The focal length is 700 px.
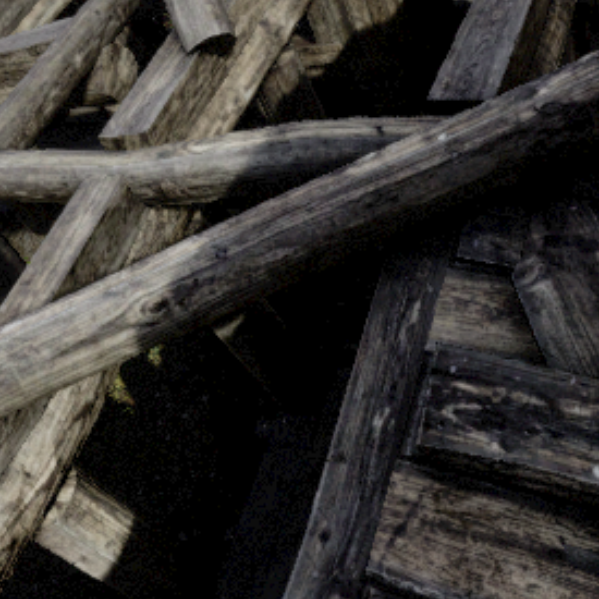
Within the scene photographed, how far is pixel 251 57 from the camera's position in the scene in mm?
6239

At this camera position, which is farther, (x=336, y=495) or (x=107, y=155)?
(x=107, y=155)

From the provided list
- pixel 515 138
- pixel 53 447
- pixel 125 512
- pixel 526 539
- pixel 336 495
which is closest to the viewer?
pixel 526 539

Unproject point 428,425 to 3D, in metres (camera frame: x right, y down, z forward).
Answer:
(0.49, 0.50, 2.79)

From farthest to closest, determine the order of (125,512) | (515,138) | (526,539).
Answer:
(125,512) → (515,138) → (526,539)

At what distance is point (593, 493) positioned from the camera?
256 centimetres

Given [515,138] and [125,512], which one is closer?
[515,138]

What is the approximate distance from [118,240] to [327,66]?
19.0 ft

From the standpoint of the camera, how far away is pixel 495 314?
10.4ft

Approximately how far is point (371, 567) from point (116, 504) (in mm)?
2782

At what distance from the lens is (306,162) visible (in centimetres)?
427

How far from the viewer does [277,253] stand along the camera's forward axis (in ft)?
11.1

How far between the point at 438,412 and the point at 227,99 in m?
3.99

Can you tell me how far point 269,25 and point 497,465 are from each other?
5066 mm

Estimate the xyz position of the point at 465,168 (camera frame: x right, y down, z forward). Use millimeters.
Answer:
(753, -607, 3331)

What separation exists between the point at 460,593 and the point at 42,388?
224 centimetres

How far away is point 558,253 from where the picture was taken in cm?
328

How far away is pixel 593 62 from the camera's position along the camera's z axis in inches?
133

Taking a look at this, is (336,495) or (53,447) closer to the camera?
(336,495)

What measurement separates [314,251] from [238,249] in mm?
370

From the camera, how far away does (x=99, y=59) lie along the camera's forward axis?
6.87 m

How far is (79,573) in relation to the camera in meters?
9.28

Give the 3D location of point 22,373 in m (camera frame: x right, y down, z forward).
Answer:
(-1.44, 0.38, 3.48)
